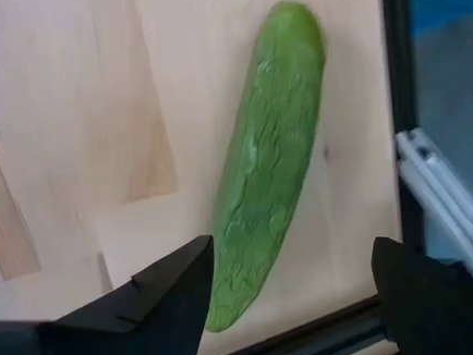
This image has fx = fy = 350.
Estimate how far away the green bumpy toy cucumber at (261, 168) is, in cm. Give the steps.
Physical span: about 4.0 cm
Edge pixels: (226, 160), (303, 179)
Apparent span = sqrt((303 - 226)^2 + (179 - 160)^2) = 79 px
Distance = focal length * physical span / apparent span = 350 * 4.0 / 79 = 17.7 cm
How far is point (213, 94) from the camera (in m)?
0.19
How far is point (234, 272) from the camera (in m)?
0.17
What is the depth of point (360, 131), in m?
0.23
